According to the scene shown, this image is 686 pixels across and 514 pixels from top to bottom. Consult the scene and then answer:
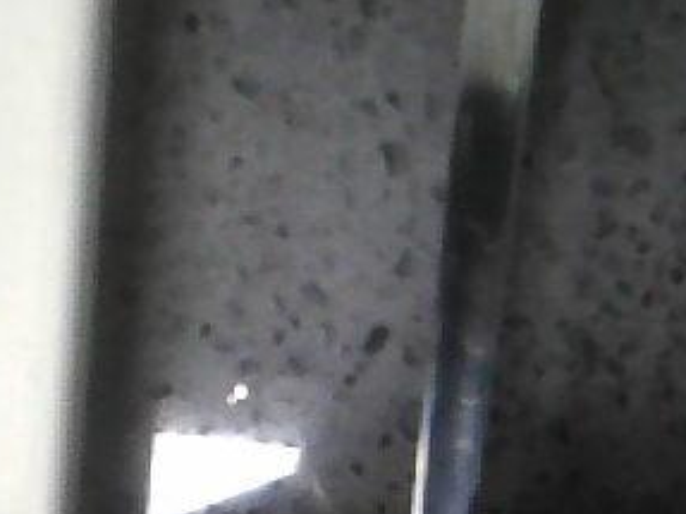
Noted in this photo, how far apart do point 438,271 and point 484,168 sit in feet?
0.038

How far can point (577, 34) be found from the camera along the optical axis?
121 mm

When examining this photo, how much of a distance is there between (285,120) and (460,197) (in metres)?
0.020

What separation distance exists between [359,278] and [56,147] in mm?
34

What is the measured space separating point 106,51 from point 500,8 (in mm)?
41

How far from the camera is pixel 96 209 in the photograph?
0.411ft

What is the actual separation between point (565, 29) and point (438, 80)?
0.046 ft

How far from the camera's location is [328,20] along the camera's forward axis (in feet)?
0.409

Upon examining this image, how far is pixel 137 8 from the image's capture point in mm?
127

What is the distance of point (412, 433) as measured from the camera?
124 millimetres

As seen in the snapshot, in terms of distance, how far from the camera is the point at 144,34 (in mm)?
127

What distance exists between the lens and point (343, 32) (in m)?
0.124

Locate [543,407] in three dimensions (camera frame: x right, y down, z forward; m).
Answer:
(0.021, 0.016, 0.122)

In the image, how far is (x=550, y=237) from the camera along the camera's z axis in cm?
12.2

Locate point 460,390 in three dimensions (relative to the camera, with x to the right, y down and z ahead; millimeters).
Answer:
(12, 14, 123)

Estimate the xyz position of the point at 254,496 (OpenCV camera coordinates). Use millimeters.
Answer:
(-10, 26, 126)

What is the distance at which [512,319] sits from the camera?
0.401 ft

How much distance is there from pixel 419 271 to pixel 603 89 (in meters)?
0.027
